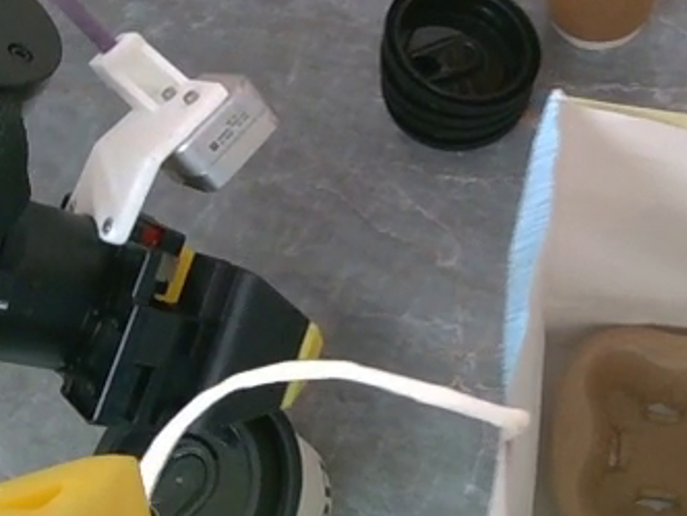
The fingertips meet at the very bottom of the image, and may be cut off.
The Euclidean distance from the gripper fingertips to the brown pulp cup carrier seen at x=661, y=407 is 12 inches.
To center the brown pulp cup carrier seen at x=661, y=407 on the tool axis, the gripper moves 4 inches to the right and 7 inches down.
